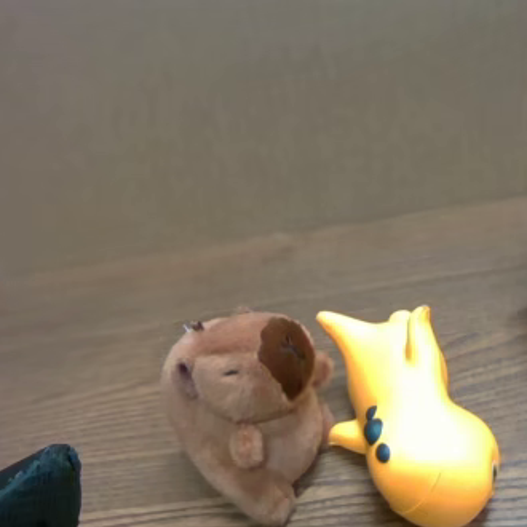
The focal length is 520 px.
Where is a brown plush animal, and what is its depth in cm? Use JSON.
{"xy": [245, 372], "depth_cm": 24.7}
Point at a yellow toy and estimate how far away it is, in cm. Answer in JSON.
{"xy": [425, 441], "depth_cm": 23.8}
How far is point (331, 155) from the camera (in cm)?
57.3
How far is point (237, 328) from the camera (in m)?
0.264
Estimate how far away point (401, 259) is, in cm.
51.8
